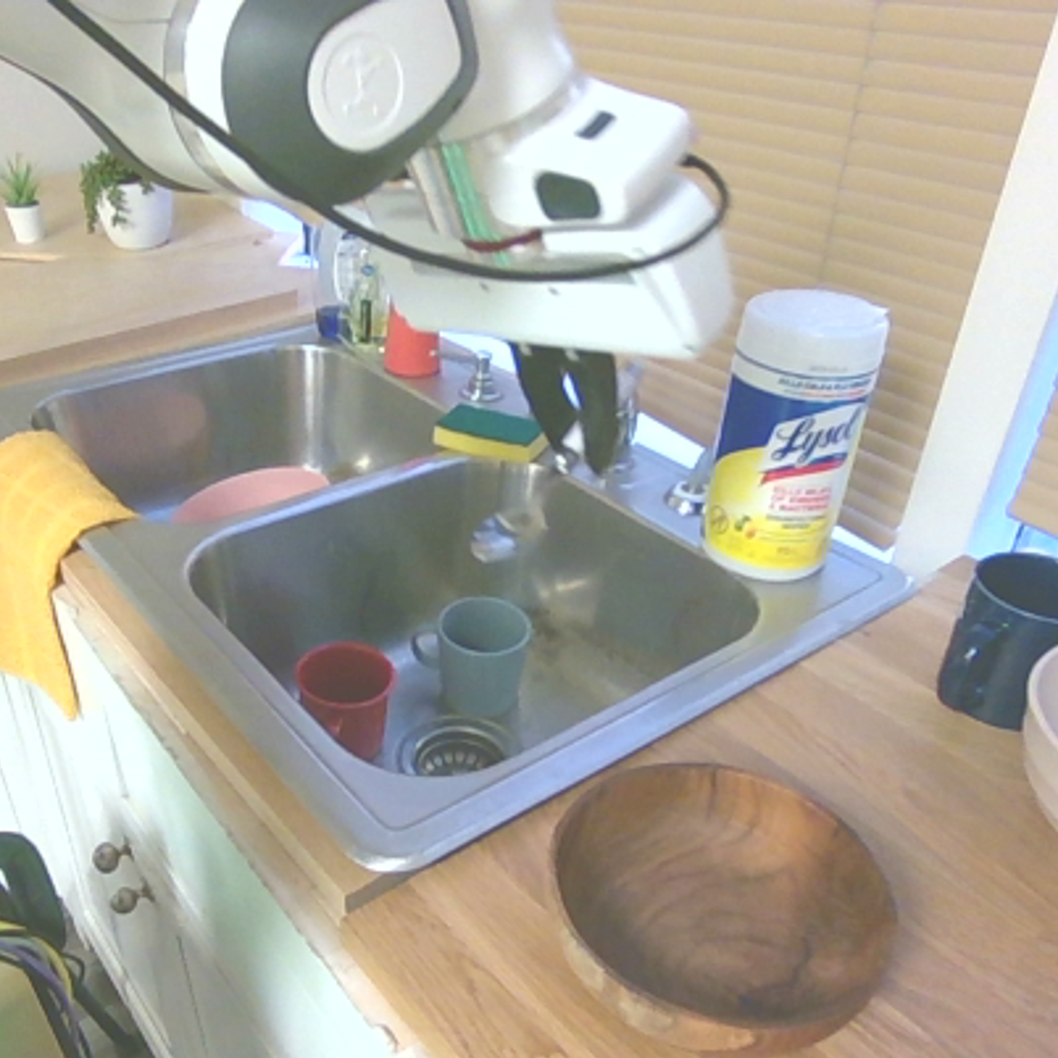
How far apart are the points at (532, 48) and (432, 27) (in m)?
0.08
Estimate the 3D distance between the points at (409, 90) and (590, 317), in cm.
16.8
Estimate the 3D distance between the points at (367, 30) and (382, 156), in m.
0.04
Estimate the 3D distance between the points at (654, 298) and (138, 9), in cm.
25.5
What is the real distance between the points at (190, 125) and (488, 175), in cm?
13.3
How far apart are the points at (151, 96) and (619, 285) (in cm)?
22.5
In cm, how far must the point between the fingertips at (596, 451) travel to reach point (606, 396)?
4.6
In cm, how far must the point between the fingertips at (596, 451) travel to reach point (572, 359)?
7.9
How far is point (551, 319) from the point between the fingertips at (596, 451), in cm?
10.9
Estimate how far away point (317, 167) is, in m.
0.40
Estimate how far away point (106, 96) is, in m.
0.44
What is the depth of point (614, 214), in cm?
46.1
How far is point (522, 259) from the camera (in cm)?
53.0
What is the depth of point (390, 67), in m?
0.38
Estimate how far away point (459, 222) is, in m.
0.50
